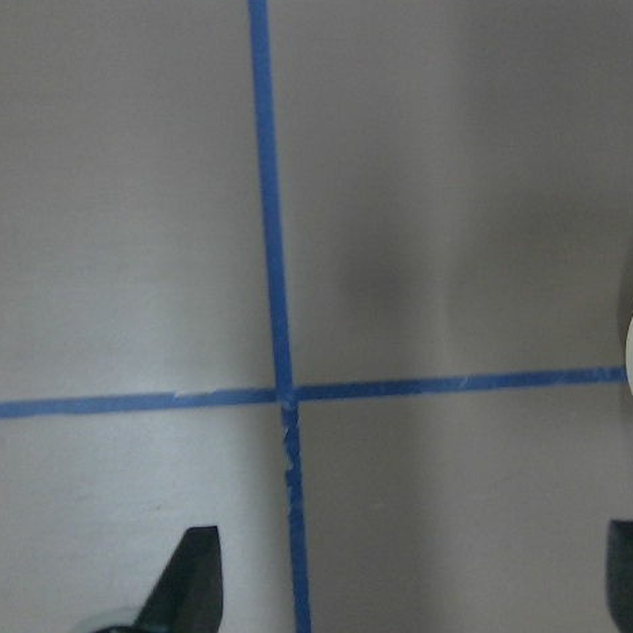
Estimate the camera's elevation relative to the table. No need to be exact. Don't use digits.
thirty-seven centimetres

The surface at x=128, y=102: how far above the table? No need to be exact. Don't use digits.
zero centimetres

